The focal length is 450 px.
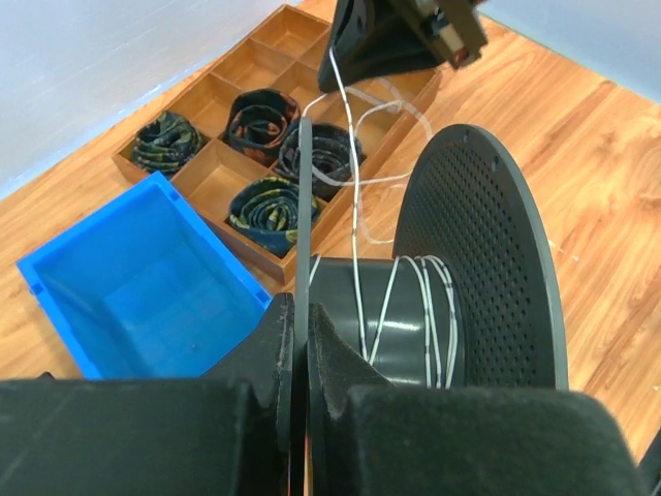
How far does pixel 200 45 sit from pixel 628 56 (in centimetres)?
64.0

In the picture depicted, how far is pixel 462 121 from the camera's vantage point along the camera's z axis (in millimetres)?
613

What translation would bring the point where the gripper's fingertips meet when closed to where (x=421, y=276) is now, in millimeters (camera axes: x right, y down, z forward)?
(45, -9, 29)

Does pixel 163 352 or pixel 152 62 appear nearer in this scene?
pixel 163 352

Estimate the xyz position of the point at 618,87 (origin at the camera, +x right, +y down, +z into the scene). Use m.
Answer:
(0.404, -0.227, 0.651)

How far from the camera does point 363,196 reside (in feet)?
1.809

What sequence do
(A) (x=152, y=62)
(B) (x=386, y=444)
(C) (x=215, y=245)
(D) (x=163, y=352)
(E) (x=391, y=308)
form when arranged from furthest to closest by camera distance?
(A) (x=152, y=62) > (D) (x=163, y=352) > (C) (x=215, y=245) > (E) (x=391, y=308) > (B) (x=386, y=444)

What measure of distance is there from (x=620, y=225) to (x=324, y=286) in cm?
50.3

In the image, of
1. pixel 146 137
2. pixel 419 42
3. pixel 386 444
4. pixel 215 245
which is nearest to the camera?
pixel 386 444

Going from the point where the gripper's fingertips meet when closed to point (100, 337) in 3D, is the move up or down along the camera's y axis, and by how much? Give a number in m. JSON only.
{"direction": "down", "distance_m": 0.066}

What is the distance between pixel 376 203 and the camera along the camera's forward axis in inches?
21.57

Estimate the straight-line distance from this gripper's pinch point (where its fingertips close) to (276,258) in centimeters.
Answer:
30.9

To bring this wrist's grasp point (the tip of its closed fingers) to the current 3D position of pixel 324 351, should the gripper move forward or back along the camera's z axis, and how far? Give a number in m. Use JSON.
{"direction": "back", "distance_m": 0.052}

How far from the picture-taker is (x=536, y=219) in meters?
0.127

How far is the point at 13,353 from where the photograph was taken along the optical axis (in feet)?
1.467

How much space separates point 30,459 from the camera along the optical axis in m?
0.029

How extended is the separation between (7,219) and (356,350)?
0.552m

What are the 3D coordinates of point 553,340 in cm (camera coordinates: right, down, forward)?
(5.6, 2.3, 11.5)

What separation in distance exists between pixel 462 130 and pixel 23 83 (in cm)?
53.4

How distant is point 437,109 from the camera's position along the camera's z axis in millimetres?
624

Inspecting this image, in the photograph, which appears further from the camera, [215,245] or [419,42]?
[215,245]

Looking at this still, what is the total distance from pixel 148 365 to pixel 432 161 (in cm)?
37.2

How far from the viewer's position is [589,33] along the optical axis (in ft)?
2.342

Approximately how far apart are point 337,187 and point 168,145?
7.98 inches

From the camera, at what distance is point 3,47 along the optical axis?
453mm

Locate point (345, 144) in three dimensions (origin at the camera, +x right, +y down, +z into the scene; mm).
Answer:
(16, -119, 515)

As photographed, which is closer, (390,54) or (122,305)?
(390,54)
